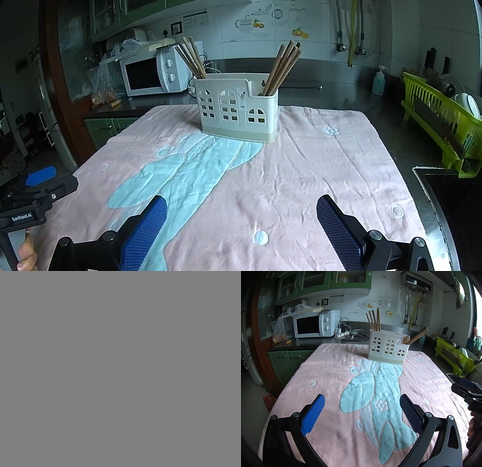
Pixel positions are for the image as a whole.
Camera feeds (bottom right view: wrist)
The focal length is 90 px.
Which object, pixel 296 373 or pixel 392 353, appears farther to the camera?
pixel 392 353

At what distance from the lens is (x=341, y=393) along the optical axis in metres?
0.27

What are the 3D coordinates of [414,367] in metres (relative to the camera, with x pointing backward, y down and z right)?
(-0.438, -0.008, 0.274)

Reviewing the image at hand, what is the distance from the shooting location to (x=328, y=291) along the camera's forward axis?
0.63m

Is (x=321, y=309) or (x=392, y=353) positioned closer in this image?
(x=392, y=353)

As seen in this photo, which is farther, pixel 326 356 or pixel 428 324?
pixel 428 324

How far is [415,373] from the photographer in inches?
15.33

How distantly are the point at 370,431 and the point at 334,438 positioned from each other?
0.282 feet

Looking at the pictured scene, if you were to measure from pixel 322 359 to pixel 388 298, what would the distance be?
103.0 centimetres

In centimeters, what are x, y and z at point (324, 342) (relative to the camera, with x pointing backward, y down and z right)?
(-68.0, -20.8, -30.1)

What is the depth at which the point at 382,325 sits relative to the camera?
1.03m

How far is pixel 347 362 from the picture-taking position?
0.41 m

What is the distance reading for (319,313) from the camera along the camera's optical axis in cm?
63.6

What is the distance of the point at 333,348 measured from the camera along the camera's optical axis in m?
0.54

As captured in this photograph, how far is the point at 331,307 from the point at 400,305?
0.84 metres

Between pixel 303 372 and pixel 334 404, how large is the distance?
0.21 m

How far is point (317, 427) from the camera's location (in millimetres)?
168
